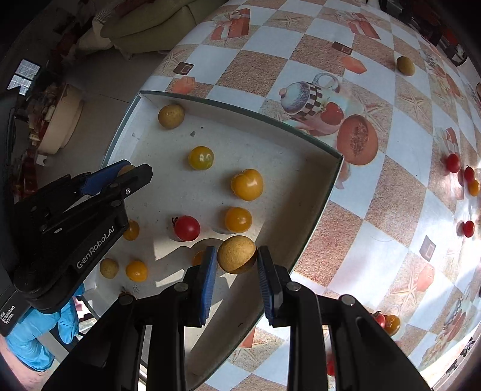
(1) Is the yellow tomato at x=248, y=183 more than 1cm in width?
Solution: Yes.
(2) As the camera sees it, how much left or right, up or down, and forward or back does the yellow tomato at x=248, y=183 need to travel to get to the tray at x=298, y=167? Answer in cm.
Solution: Right: 4.3cm, up: 1.6cm, forward: 1.3cm.
